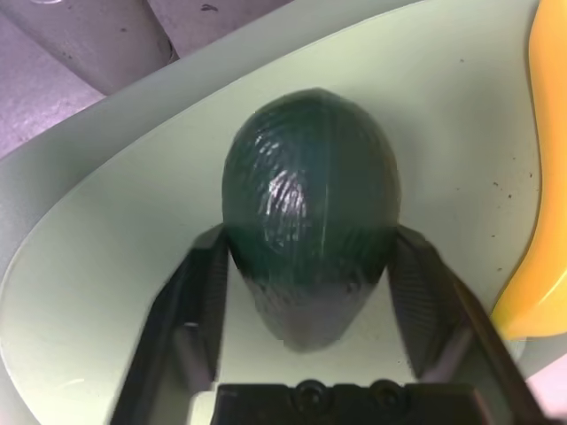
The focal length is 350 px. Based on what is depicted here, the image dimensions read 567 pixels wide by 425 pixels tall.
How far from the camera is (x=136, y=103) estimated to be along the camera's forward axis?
0.141 metres

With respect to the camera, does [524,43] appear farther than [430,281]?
Yes

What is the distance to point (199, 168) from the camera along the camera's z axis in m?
0.144

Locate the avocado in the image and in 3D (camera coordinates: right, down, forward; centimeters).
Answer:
[311,203], at (0.9, -0.2, 9.4)

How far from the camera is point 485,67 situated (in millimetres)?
150

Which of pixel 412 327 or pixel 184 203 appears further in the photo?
pixel 184 203

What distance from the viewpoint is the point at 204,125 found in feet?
0.458

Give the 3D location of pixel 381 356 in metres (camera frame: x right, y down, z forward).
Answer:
(0.049, 0.069, 0.167)

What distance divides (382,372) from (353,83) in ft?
0.443

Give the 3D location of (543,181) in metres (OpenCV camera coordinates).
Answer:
(0.123, -0.014, 0.160)

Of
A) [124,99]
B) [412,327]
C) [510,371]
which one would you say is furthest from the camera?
[124,99]

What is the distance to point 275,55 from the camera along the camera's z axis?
0.138 meters

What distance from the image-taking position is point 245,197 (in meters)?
0.101

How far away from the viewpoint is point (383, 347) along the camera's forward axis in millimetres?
166

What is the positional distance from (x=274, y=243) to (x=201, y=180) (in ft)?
0.196

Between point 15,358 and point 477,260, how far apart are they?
0.210 metres

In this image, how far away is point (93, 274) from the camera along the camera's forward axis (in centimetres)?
14.5

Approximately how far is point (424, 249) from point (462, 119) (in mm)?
84
